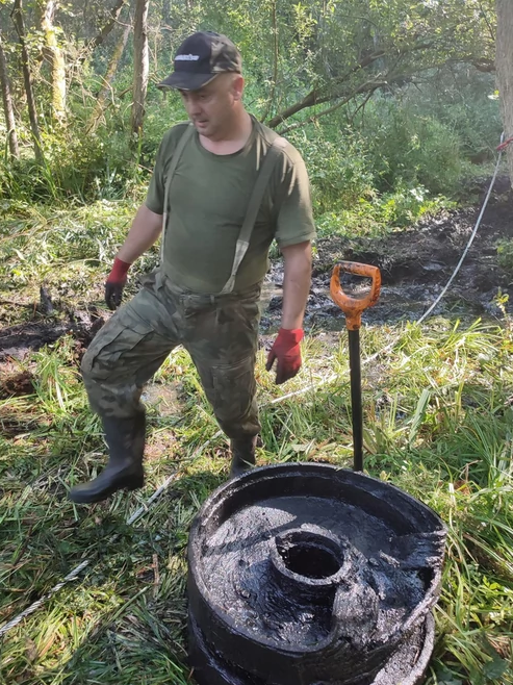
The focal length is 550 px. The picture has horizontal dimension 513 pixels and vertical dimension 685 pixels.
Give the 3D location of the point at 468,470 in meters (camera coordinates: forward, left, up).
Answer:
(2.68, -1.03, -0.62)

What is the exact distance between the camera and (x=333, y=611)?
1577 mm

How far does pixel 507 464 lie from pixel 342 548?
1244 mm

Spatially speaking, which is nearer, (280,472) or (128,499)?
(280,472)

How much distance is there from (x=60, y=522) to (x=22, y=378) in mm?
1271

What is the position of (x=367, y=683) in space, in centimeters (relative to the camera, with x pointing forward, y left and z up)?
(159, -32, -98)

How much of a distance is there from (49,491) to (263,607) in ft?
4.51

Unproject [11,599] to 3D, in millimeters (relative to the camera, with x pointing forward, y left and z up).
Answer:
(2133, 941, -987)

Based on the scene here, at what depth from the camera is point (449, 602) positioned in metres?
2.03

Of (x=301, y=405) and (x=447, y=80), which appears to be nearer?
(x=301, y=405)

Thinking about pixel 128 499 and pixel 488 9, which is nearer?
pixel 128 499

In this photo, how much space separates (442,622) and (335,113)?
899 centimetres

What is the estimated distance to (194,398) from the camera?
11.3ft

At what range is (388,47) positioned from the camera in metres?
8.49

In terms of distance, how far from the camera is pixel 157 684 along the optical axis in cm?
183

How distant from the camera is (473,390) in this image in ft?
10.9

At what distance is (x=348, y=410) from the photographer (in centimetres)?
326

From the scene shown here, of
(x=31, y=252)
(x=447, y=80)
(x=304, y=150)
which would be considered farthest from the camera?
(x=447, y=80)

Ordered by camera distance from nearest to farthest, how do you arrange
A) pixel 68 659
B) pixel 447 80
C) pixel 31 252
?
pixel 68 659
pixel 31 252
pixel 447 80

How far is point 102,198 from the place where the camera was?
636 cm

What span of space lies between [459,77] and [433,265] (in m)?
7.28

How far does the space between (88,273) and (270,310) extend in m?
1.67

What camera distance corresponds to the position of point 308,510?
221 cm
